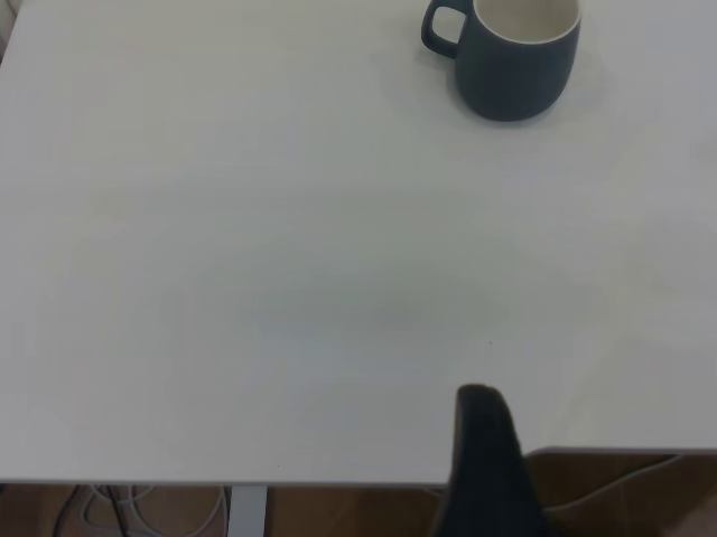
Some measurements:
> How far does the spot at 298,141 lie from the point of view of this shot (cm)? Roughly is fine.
57 cm
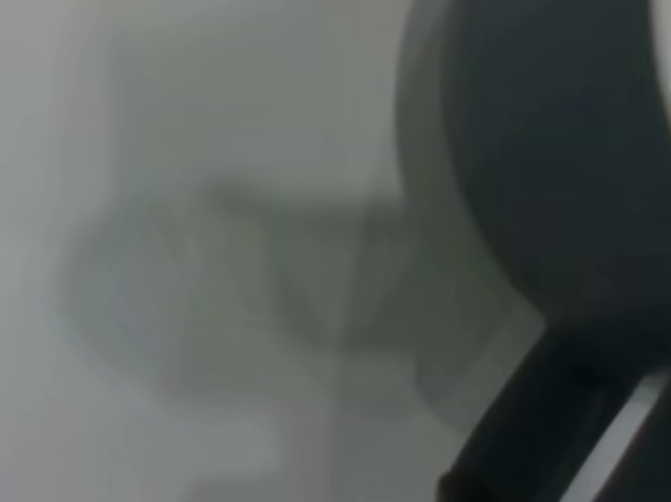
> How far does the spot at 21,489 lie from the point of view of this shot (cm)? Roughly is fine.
19 cm
